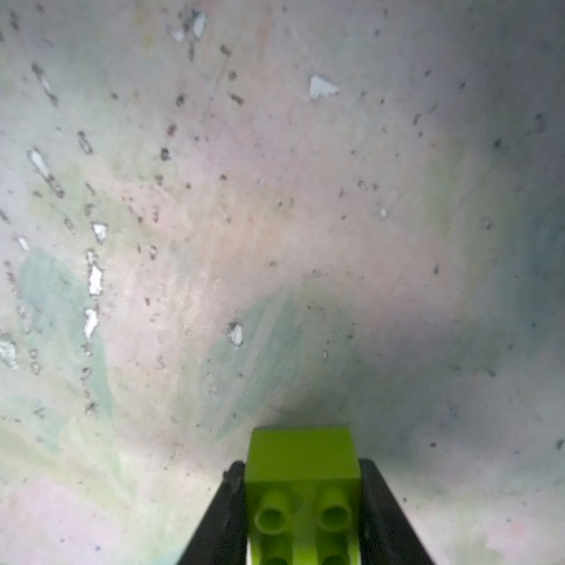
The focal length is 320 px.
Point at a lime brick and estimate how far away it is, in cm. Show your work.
Position in the image: (303, 450)
Opposite edges: (246, 496), (359, 496)
Span in the image = 359 - 246 = 113 px
True span ≈ 2.9 cm
Depth = focal length · true span / span in the image = 320 · 2.9 / 113 = 8.2 cm
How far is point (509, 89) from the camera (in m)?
0.076
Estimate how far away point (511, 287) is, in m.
0.089
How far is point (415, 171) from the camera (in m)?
0.080
